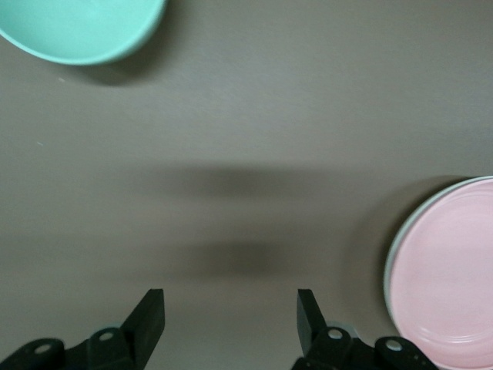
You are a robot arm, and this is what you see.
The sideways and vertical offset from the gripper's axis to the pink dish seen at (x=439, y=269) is 206 millimetres right and 33 millimetres down.
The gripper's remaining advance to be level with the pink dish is 137 millimetres.
